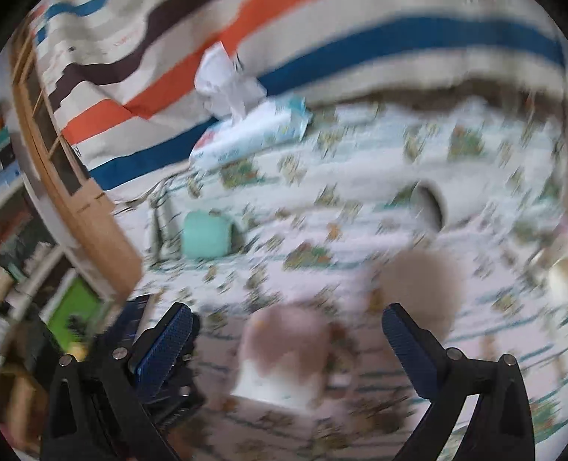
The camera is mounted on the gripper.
Roughly how much farther back than the surface at column 284, row 388 is the surface at column 149, row 146? Use a full sentence.

Along the optical axis, the surface at column 149, row 146 is offset behind the surface at column 284, row 388 by 248mm.

the camera and the surface at column 424, row 64 more than 400mm apart?

No.

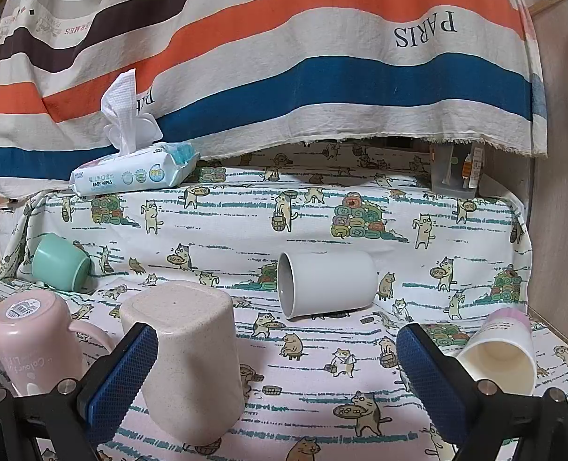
Roughly how much farther back than the surface at column 392, row 435 is the surface at column 376, row 390? Use a full sentence.

Along the optical axis, the surface at column 376, row 390 is offset behind the surface at column 392, row 435 by 52mm.

the camera and the surface at column 142, row 23 more than 300mm apart?

Yes.

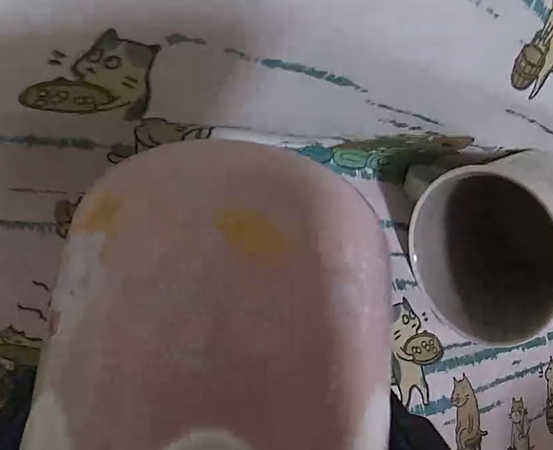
the camera and the surface at column 499, row 367 more than 500mm apart?

No.

